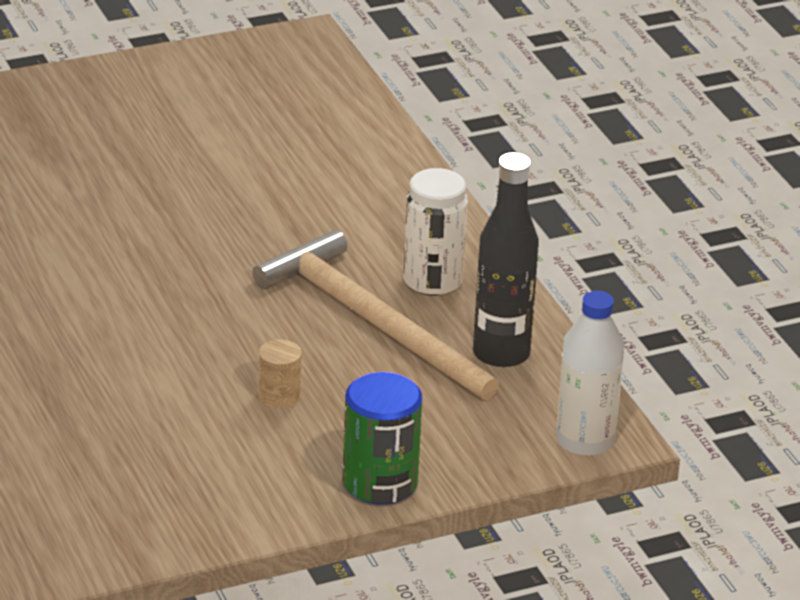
How far is the jar at (435, 232) located from the spot at pixel (74, 27)? (in m) Roughly is fine. Number only.
2.1
depth check: the jar at (435, 232) beyond the spot at pixel (74, 27)?
No
Which is nearer to us in this shot, the spot at pixel (222, 107) or the spot at pixel (323, 476)?
spot at pixel (323, 476)
Would you say the spot at pixel (473, 186) is behind the bottle at (507, 271), depth-wise, from the camera's view?
Yes
Does the hammer at (371, 308) lie beyond 5 metres of the camera?
No
Distance of the spot at pixel (330, 78) from the lens? (in m) Roughly is fine. Number only.
3.7
If you measured straight from the hammer at (371, 308) to the bottle at (507, 271) with a ruler, what would you get? (in m) Roughly is fine. Number only.
0.2
